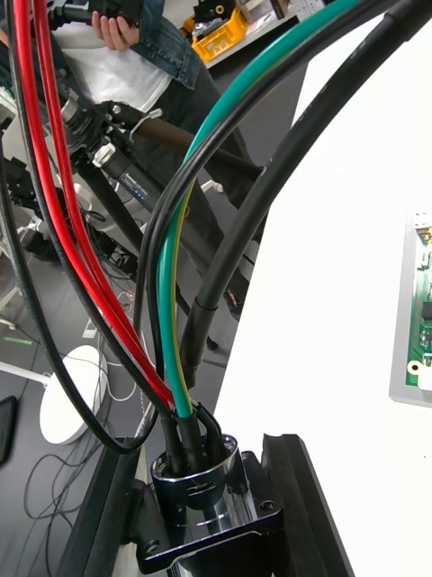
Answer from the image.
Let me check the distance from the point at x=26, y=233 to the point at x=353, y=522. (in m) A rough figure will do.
3.81 meters

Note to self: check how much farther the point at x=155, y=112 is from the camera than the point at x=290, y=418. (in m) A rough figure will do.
0.33 meters

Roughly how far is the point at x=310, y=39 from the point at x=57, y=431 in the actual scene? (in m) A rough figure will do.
2.38 meters

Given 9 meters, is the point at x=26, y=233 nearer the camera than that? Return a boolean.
true

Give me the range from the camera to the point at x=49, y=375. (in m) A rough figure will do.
2.46 meters

